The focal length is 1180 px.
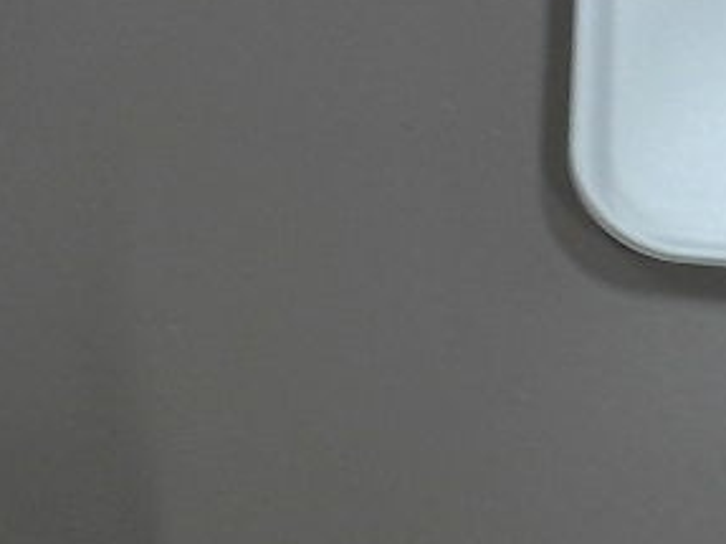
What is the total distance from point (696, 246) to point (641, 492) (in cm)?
7.8

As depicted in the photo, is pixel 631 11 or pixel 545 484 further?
pixel 631 11

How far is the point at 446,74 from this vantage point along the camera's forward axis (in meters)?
0.375

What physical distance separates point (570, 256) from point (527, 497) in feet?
0.247

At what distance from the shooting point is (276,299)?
343mm

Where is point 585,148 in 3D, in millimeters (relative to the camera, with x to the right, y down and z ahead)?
(69, -38, 365)

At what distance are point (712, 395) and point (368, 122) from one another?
0.132 m

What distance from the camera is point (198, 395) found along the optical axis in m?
0.330

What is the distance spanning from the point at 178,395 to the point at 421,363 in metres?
0.070

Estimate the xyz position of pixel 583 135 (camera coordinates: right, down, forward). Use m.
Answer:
(0.068, -0.042, 0.367)

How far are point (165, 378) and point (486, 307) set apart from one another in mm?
95

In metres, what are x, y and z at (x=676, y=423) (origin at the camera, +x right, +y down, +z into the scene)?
(0.091, 0.044, 0.338)

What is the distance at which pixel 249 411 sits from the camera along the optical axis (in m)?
0.330

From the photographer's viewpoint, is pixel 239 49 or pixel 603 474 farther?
pixel 239 49

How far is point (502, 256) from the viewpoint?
353 millimetres

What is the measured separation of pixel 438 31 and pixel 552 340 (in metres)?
0.107

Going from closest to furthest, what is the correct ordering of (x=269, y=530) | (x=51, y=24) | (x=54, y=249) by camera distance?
(x=269, y=530) < (x=54, y=249) < (x=51, y=24)

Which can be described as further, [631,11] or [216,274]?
[631,11]

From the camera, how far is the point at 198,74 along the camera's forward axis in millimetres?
368

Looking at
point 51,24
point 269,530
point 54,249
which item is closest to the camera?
point 269,530

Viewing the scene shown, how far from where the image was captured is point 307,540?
31.7 centimetres

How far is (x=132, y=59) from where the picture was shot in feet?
1.206

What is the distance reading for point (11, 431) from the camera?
322mm
